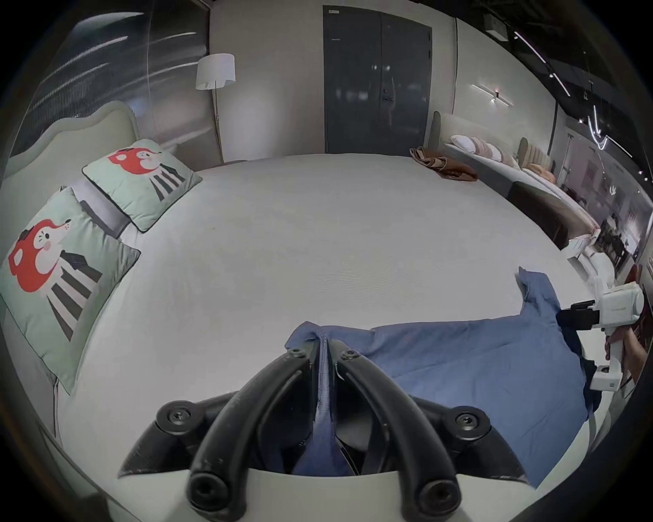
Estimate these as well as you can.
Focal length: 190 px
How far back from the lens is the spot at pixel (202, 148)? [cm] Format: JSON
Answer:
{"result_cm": 156.2}
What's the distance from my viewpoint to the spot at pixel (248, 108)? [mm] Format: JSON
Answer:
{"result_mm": 1733}
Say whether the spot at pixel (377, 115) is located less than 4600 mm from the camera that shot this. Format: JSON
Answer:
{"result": true}
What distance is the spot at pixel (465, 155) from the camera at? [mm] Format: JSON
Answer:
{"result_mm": 1685}
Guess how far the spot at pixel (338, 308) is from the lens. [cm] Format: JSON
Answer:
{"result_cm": 26.6}
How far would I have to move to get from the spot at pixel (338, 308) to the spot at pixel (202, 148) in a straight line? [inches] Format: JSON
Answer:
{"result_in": 88.9}
